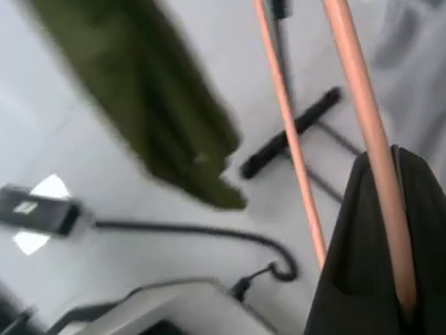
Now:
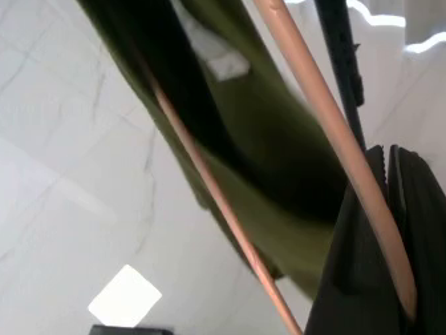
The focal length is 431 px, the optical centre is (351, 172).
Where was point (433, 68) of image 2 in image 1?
[372, 18]
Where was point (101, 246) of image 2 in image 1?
[22, 119]
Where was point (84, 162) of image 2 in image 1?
[15, 37]
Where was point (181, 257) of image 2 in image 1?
[101, 141]
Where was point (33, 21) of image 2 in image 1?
out of view
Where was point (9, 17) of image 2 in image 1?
out of view
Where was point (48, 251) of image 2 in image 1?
out of view
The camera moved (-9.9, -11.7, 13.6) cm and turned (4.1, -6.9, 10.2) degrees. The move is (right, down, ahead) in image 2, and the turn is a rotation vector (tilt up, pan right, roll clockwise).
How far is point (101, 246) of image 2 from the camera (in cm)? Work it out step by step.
Match in image 1: (22, 119)
Lens distortion: too large to triangulate
Depth by eye ≈ 123.4 cm
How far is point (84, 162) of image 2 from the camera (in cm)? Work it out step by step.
Match in image 1: (15, 37)
Lens distortion: too large to triangulate
Depth by eye ≈ 139.8 cm
